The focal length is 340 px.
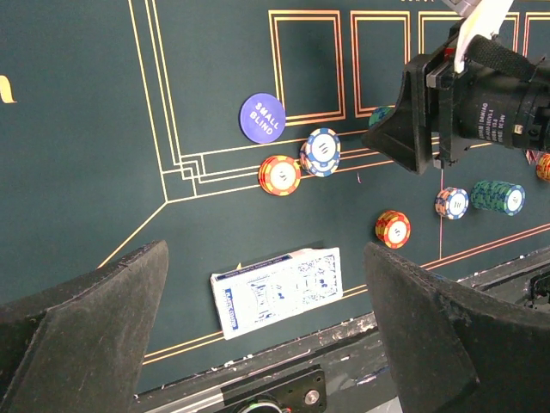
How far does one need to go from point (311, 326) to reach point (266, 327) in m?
0.060

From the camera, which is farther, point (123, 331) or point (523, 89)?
point (523, 89)

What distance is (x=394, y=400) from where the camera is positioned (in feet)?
1.627

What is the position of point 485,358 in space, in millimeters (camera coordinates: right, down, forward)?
(41, 28, 63)

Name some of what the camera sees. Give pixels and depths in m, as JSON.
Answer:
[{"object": "card deck", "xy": [278, 289], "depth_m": 0.357}]

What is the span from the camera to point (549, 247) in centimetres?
56.5

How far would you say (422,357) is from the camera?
0.091 m

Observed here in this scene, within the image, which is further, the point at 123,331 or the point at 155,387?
the point at 155,387

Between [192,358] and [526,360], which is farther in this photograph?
[192,358]

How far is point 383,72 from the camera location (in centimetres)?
37.4

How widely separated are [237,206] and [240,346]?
0.526ft

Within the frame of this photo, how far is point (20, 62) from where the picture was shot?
0.253m

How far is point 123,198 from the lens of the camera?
300 mm

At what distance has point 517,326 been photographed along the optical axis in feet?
0.187

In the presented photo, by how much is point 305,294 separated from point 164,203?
0.180 meters

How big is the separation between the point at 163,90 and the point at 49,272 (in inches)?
7.35

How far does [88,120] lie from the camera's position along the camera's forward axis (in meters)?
0.277

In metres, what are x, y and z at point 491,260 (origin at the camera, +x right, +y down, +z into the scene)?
(0.344, 0.079, 0.514)
